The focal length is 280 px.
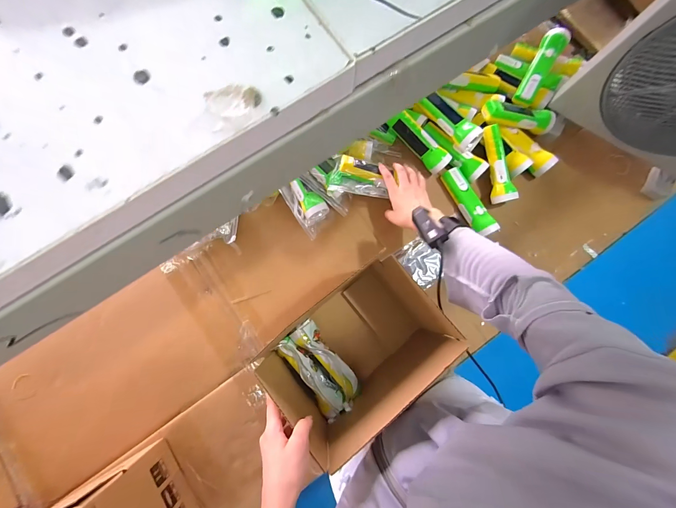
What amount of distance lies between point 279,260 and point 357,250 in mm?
172

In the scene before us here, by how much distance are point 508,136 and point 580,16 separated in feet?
1.59

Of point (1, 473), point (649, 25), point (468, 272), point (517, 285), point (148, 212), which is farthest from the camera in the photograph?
point (1, 473)

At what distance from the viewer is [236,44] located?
4.53 inches

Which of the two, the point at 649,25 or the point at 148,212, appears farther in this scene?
the point at 649,25

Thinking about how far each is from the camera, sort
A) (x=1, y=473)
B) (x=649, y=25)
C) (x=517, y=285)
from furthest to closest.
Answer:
(x=1, y=473) → (x=649, y=25) → (x=517, y=285)

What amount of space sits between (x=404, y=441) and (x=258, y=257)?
0.42 meters

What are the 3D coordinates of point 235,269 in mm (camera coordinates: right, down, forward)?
(-213, 32, 588)

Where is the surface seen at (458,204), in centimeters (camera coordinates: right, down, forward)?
(26.9, -11.1, 63.5)

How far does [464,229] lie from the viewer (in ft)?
1.47

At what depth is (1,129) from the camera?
0.11 m

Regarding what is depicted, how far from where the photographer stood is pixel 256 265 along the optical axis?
0.60m

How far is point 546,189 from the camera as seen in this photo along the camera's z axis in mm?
662

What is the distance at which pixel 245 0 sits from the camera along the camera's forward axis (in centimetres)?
11.9

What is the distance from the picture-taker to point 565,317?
282 millimetres

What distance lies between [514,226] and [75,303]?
0.76 meters

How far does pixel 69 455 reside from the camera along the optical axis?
556 millimetres

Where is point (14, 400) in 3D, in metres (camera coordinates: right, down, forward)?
(-0.631, 0.286, 0.554)

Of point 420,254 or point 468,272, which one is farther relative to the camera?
point 420,254

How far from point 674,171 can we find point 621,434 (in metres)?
0.80

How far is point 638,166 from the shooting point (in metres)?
0.67

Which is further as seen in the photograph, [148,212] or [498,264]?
[498,264]

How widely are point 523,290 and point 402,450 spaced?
0.28 meters
